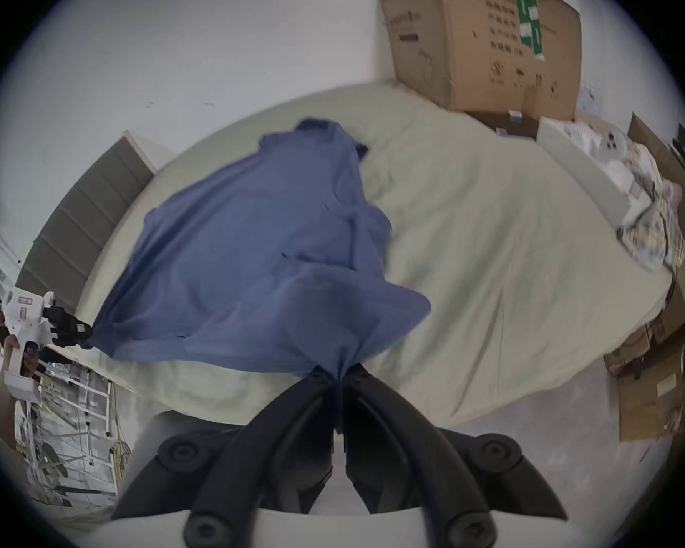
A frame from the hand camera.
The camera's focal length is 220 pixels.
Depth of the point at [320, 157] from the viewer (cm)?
~34.8 cm.
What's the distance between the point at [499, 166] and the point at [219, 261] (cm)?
~46.3 cm.
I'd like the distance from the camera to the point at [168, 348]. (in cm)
~21.1 cm.
